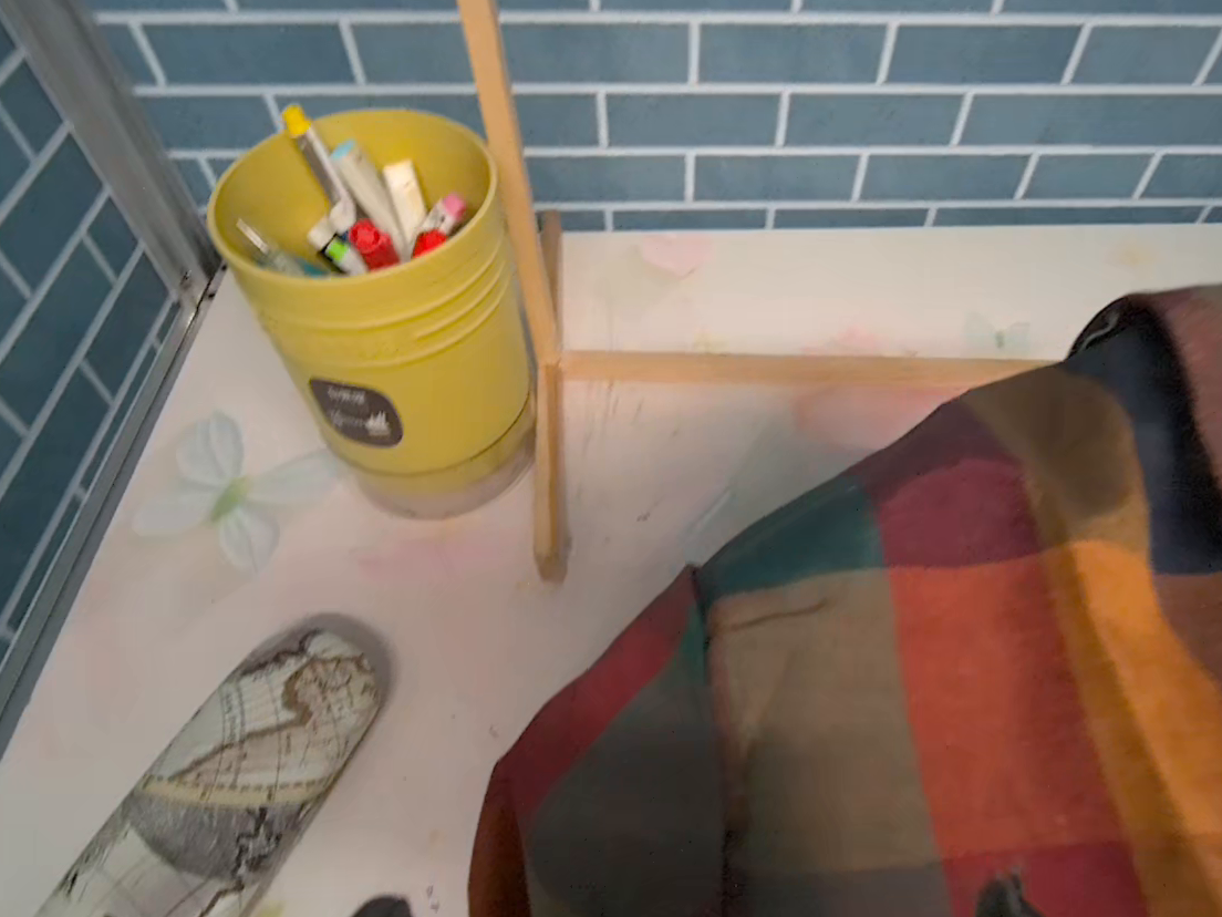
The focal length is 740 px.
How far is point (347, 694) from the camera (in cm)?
31.6
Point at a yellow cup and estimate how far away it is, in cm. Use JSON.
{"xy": [397, 344], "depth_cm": 30.3}
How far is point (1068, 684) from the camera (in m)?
0.141
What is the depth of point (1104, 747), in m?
0.134
